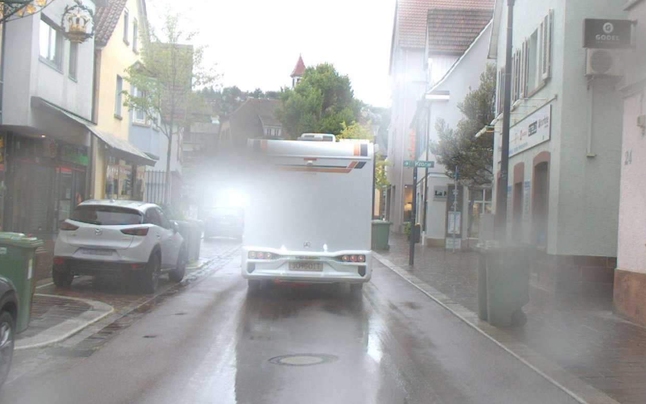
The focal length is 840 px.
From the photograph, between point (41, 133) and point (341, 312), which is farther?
point (41, 133)

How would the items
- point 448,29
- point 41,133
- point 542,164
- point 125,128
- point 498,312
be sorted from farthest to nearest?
1. point 448,29
2. point 125,128
3. point 41,133
4. point 542,164
5. point 498,312

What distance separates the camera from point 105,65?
2958 cm

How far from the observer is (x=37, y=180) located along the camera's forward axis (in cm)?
2555

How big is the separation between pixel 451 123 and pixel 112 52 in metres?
14.7

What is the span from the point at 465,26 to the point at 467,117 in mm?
7158

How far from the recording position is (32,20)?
2173 cm

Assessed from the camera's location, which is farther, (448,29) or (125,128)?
(448,29)

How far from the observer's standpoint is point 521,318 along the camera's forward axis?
36.9ft

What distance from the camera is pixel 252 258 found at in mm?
13995

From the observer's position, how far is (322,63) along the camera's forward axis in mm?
58165

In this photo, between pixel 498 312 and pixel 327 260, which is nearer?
pixel 498 312

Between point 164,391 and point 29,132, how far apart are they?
17.9m

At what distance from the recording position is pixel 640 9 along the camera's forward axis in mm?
12638

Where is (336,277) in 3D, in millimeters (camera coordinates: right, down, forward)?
(226, 1204, 14041)

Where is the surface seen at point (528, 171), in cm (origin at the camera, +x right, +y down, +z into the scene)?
(487, -70, 1978)

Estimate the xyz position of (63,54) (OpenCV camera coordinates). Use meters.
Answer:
(-7.58, -4.10, 24.61)

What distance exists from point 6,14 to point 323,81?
3440 cm

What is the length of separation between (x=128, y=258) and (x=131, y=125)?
820 inches

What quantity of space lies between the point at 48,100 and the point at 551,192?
45.2ft

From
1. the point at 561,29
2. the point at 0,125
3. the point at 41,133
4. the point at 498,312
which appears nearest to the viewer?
the point at 498,312

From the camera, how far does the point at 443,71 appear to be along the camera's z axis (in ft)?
134

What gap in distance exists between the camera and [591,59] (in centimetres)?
1598
